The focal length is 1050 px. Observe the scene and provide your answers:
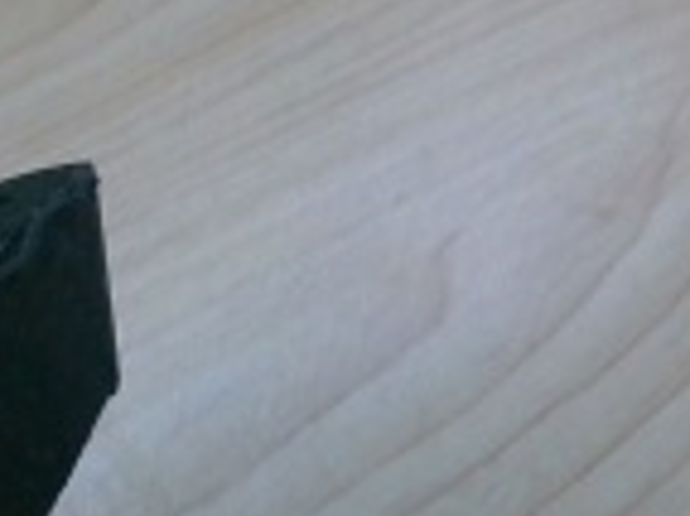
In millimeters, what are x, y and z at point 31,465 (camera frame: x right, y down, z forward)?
(-26, 18, 91)

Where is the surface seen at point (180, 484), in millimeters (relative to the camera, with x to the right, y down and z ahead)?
(-25, 35, 164)

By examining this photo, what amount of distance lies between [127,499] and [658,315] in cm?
9.2

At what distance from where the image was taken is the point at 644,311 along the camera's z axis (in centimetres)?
17.7

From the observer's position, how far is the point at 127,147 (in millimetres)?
198

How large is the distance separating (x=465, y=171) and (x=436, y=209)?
0.034ft

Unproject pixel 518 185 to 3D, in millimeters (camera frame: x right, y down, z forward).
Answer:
(32, -13, 191)

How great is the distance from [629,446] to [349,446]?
45 millimetres

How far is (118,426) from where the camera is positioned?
16.9cm

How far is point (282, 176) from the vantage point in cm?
19.3

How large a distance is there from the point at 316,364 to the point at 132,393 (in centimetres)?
3.0

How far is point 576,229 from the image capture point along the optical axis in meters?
0.186

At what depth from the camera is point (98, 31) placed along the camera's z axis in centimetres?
21.3

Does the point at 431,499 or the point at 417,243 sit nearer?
the point at 431,499

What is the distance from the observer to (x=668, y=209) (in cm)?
18.7

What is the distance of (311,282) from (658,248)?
0.062 m

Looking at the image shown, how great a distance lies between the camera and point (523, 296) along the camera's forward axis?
0.588 feet

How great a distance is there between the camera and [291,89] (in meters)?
0.204

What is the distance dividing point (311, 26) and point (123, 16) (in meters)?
0.038
